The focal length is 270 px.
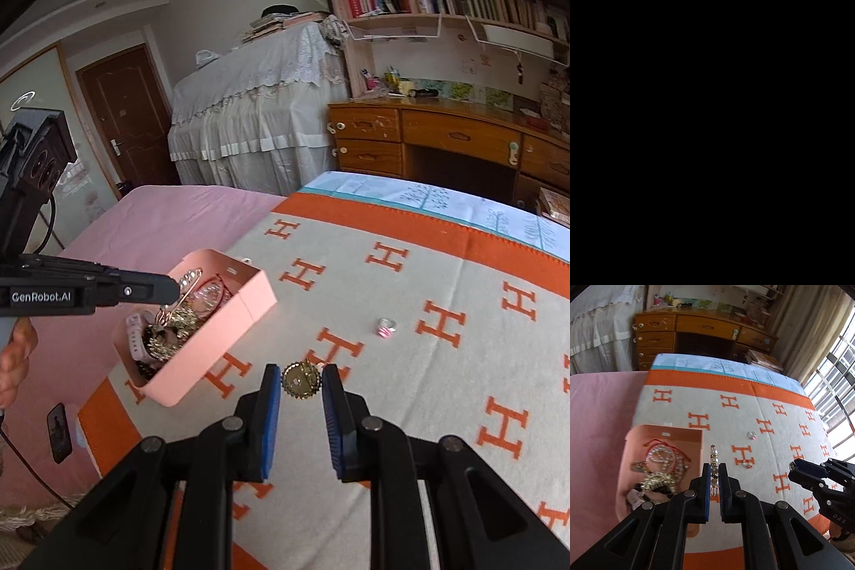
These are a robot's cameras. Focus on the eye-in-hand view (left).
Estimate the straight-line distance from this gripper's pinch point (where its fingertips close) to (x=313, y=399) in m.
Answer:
0.102

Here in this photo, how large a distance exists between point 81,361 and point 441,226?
828 mm

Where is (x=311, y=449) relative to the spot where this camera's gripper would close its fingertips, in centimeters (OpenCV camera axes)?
(1.1, 8.4, 5.5)

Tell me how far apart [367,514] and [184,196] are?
1199 millimetres

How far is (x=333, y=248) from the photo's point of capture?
0.350 m

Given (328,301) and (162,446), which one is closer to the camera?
(162,446)

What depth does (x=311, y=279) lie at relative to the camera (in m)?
0.319

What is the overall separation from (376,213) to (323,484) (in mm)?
361

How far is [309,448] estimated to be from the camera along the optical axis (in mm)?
182

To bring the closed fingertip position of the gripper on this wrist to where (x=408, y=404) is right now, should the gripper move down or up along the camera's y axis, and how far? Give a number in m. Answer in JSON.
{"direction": "down", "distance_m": 0.051}

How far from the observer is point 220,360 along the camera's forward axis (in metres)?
0.269

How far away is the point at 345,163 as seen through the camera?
1195 mm

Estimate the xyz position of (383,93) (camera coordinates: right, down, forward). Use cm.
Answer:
(46.6, -96.5, 101.9)

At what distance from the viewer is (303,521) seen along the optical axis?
0.457 ft

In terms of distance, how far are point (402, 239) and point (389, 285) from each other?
8.9 cm

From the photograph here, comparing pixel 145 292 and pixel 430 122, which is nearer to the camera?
pixel 145 292

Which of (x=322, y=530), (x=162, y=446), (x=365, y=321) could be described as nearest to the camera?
(x=162, y=446)

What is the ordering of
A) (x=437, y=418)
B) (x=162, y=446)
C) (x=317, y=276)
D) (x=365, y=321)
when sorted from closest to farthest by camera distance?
(x=162, y=446), (x=437, y=418), (x=365, y=321), (x=317, y=276)

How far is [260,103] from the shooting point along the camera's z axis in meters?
1.175

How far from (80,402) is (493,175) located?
150.8 cm

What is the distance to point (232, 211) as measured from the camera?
811 millimetres

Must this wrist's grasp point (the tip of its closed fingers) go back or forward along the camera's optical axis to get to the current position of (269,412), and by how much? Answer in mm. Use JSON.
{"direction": "back", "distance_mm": 42}

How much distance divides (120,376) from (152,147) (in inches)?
127.38

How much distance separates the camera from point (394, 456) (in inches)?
2.26

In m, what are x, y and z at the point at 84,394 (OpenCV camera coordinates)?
(-0.465, 0.237, 0.450)

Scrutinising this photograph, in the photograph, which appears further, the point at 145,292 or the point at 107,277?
the point at 145,292

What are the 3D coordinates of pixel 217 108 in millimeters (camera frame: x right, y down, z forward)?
(-451, -1138, 1418)
